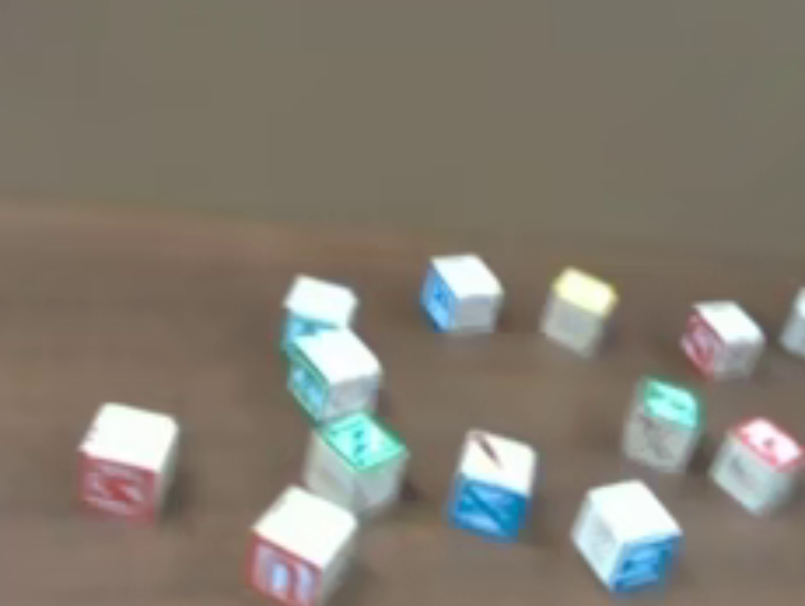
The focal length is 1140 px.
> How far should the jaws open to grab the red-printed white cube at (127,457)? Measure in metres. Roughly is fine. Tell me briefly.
The red-printed white cube at (127,457): about 0.04 m.
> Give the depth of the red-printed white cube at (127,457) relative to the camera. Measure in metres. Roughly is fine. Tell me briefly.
0.45 m or so.
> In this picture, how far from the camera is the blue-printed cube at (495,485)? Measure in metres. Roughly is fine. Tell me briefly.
Estimated at 0.49 m.
